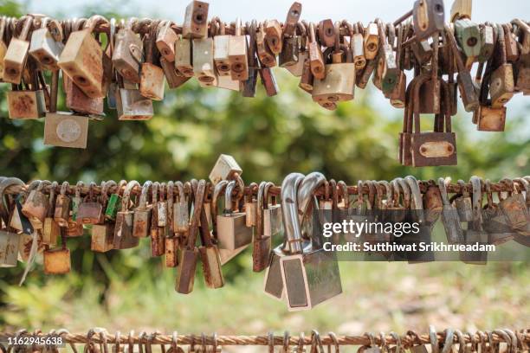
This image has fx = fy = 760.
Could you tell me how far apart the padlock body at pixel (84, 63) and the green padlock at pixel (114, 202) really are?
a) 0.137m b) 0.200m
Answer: a
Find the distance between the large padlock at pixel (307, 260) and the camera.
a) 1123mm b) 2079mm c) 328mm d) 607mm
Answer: d
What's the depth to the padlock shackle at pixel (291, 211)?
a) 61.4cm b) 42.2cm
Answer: a
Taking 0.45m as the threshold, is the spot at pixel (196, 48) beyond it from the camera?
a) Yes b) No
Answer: a
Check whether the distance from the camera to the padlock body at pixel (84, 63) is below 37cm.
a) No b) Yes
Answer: a
